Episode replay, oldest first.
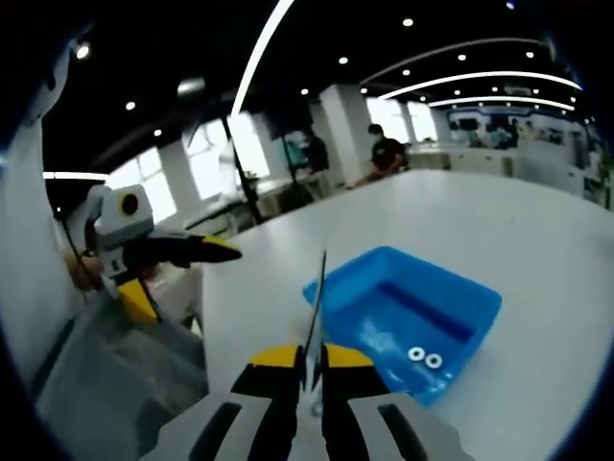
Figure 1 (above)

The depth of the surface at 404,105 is 4.15 m.
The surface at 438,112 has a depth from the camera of 3.97 m.
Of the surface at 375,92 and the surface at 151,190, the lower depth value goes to the surface at 151,190.
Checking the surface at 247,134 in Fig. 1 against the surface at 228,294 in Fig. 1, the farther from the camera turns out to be the surface at 247,134 in Fig. 1.
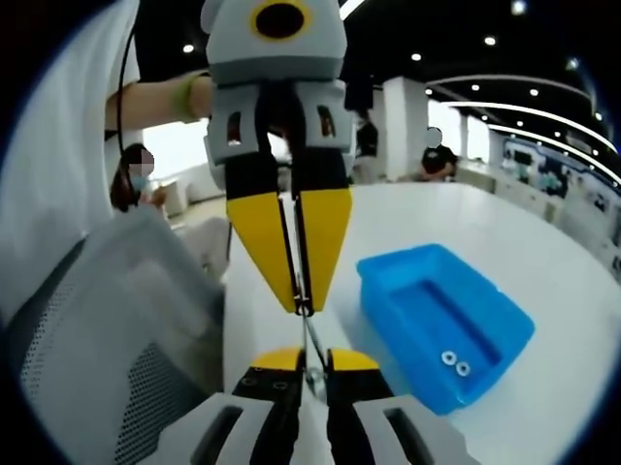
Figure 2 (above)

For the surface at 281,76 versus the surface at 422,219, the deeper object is the surface at 422,219.
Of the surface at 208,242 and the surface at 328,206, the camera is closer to the surface at 328,206.
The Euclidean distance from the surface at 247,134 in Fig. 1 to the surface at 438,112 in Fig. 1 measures 5.17 m.
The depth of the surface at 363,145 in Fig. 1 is 3.53 m.
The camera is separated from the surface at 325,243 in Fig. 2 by 0.08 m.
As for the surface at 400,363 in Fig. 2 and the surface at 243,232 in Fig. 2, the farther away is the surface at 400,363 in Fig. 2.
